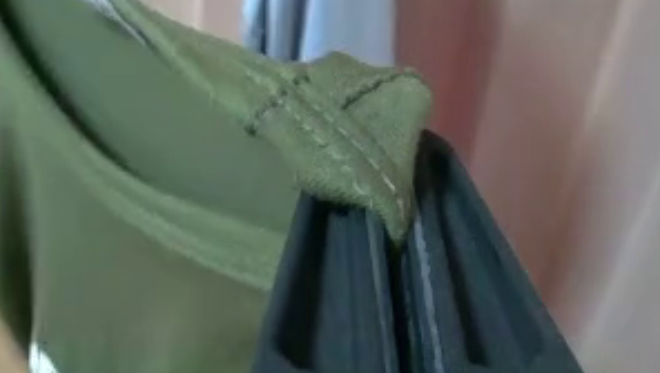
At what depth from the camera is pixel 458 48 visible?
678mm

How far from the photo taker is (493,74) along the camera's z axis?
2.206 ft

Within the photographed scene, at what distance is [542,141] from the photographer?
26.74 inches

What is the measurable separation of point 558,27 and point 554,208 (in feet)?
0.60

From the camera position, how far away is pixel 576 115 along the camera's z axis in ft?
2.13

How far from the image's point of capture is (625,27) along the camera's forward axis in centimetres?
59.0

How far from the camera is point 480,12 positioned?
0.65m

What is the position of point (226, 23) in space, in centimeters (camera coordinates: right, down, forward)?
(-12.0, -18.7, 83.3)

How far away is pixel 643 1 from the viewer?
0.57 m

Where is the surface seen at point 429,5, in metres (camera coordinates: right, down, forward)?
(0.092, -0.168, 0.674)

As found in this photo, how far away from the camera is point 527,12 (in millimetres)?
628

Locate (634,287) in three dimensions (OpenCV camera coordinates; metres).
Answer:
(0.294, 0.097, 0.702)

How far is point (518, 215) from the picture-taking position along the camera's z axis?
0.73m
